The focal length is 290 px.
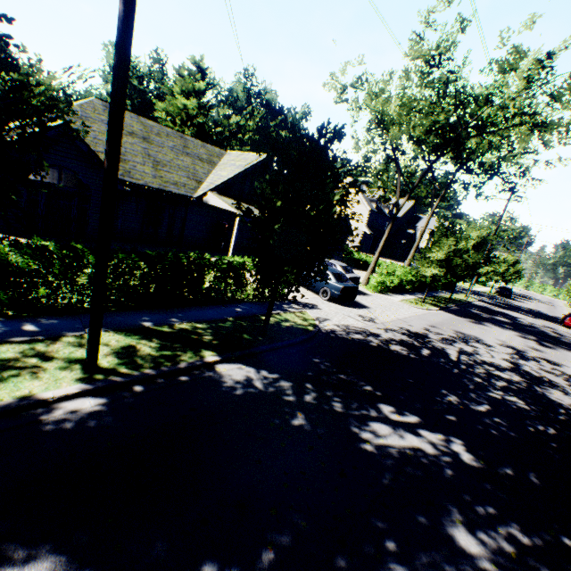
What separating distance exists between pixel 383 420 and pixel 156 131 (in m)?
22.6

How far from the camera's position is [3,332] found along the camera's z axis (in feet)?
20.0

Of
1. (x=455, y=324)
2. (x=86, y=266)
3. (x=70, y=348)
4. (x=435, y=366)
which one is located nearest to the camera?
(x=70, y=348)

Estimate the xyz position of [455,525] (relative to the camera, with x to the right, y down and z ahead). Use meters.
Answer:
(2.70, 3.81, 4.54)

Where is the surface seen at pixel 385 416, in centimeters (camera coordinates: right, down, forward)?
(242, 315, 689)

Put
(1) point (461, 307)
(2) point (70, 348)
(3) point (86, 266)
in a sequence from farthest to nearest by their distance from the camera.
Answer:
(1) point (461, 307), (3) point (86, 266), (2) point (70, 348)

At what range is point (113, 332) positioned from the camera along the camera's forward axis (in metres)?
7.19

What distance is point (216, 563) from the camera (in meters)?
3.29

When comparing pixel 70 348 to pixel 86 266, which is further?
pixel 86 266

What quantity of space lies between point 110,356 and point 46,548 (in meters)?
3.66

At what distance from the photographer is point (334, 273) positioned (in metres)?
15.9

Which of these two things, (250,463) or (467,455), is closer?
(250,463)

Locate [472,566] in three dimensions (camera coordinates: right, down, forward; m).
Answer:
(2.60, 3.92, 3.98)

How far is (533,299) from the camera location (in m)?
60.7

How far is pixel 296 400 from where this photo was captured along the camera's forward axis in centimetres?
661

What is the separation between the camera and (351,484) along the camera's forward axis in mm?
4773

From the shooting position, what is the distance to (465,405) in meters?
8.39

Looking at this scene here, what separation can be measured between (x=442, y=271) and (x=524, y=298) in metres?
50.2

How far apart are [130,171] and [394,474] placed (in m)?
18.7

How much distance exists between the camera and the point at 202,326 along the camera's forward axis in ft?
28.6

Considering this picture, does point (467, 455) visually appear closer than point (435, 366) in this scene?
Yes

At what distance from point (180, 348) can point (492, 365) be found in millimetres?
13037

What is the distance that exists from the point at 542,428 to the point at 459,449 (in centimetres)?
399
